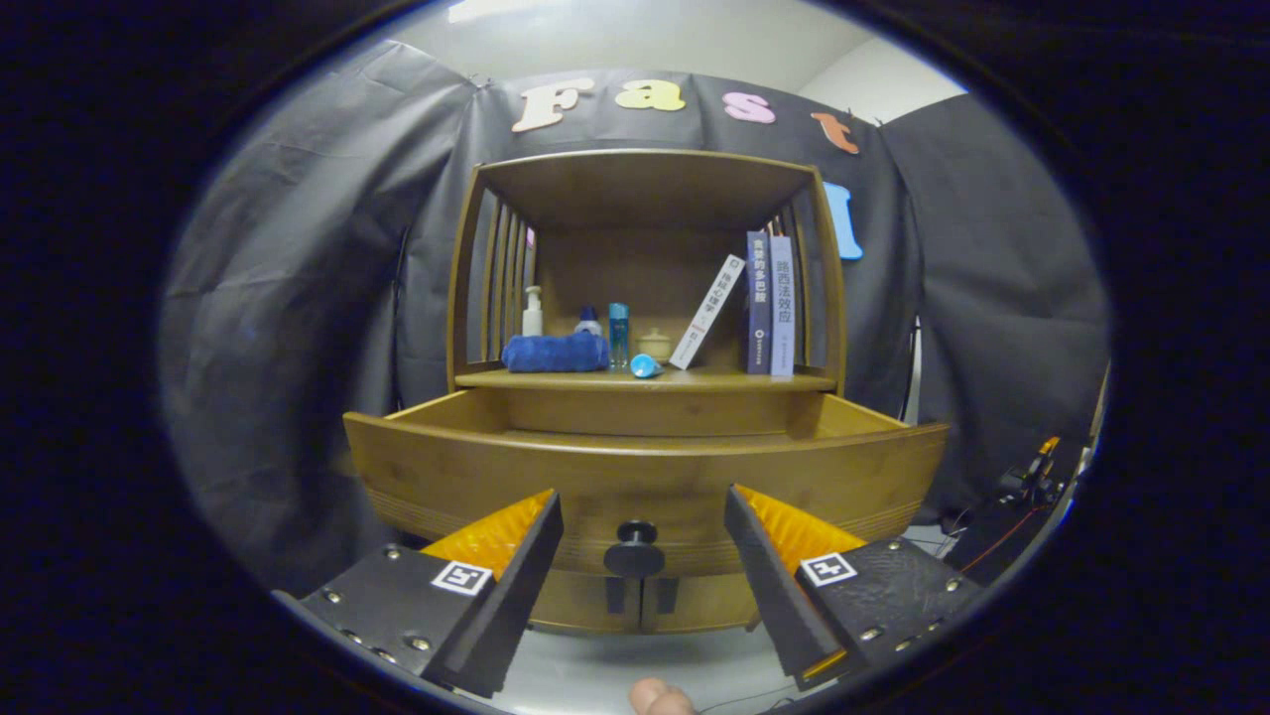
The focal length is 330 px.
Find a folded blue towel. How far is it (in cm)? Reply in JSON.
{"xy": [556, 351], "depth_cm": 49.2}
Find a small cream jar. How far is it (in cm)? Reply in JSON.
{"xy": [654, 343], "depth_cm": 64.0}
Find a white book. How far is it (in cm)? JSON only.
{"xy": [707, 311], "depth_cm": 56.5}
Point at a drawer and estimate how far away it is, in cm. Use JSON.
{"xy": [646, 477], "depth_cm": 17.3}
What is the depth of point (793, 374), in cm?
47.3
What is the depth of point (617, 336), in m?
0.66
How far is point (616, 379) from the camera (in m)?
0.42
